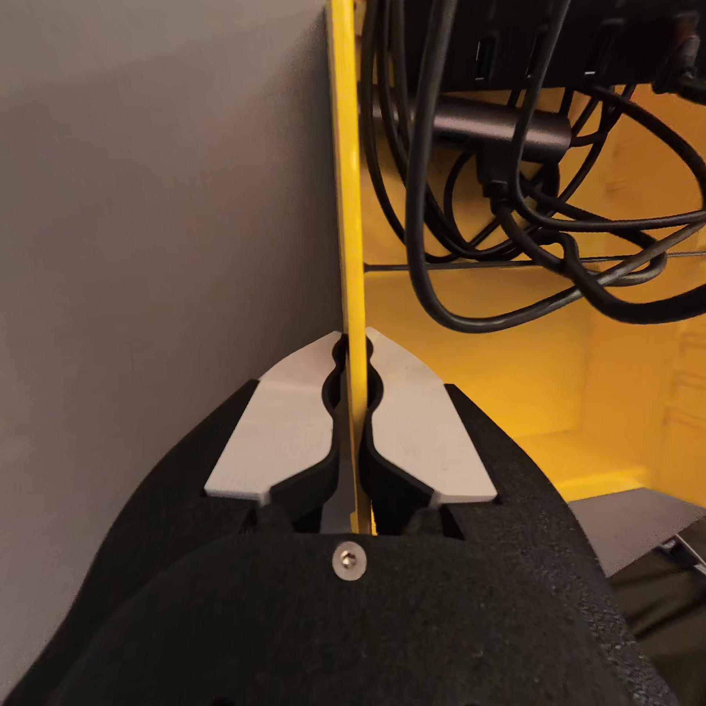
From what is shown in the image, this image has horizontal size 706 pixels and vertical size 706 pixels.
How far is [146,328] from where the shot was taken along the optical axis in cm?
16.9

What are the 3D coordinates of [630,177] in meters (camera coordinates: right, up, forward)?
(0.170, 0.107, 0.181)

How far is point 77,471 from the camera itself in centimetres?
18.0

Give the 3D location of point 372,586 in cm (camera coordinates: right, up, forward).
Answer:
(0.3, -3.7, 4.6)

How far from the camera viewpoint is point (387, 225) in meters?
0.176

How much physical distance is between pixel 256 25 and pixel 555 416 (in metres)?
0.306

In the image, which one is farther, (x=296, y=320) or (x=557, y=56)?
(x=296, y=320)

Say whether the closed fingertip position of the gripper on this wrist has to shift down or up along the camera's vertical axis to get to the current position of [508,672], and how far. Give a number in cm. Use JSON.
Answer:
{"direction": "down", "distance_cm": 5.0}

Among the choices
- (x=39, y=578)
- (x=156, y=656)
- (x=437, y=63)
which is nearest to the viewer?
(x=156, y=656)

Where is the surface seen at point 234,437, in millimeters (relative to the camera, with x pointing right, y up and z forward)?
(-30, -22, 75)

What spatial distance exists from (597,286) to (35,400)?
0.273 meters

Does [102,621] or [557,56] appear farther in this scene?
[557,56]

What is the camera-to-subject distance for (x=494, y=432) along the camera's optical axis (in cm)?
7.8

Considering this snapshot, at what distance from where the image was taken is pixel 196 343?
17.6 centimetres

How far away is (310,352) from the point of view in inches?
4.30

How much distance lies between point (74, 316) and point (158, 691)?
0.189m

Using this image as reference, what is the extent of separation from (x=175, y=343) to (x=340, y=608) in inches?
6.73

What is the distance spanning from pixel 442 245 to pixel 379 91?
8.3 centimetres

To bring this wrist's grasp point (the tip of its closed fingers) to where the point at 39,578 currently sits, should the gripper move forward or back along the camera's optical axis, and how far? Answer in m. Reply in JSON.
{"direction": "forward", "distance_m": 0.047}

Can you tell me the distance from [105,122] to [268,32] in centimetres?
9.2

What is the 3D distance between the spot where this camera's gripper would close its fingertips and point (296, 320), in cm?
5.3

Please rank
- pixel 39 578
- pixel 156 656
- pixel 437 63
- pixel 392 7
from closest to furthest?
pixel 156 656 < pixel 437 63 < pixel 392 7 < pixel 39 578

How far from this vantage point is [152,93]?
0.146m

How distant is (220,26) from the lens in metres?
0.145

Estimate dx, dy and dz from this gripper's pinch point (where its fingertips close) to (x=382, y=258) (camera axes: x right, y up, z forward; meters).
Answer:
(0.019, 0.049, 0.036)

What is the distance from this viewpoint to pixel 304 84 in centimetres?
15.6

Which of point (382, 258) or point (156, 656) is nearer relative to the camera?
point (156, 656)
